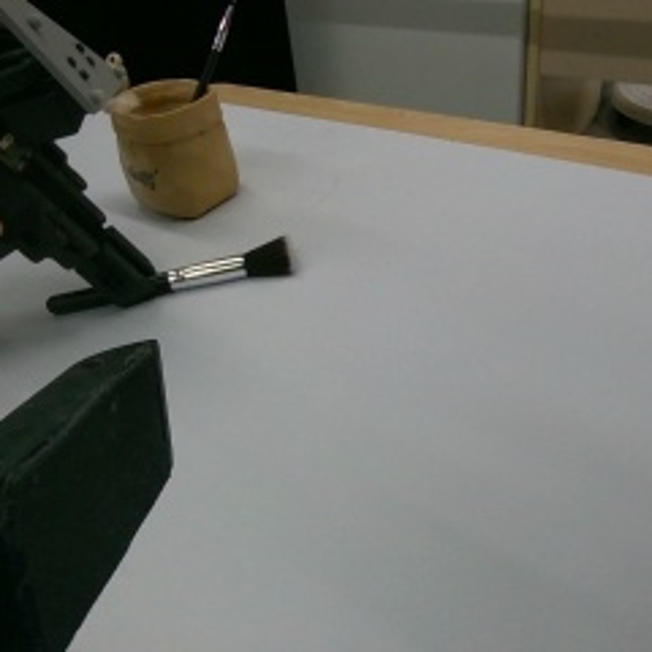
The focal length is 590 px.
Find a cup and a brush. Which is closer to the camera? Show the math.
Cup: at (175, 148), depth ≈ 39.1 cm
Brush: at (215, 270), depth ≈ 35.5 cm
Compare the depths: 35.5 < 39.1
Answer: brush
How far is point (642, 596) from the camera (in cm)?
19.2
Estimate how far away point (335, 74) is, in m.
1.707
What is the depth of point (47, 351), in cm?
32.1
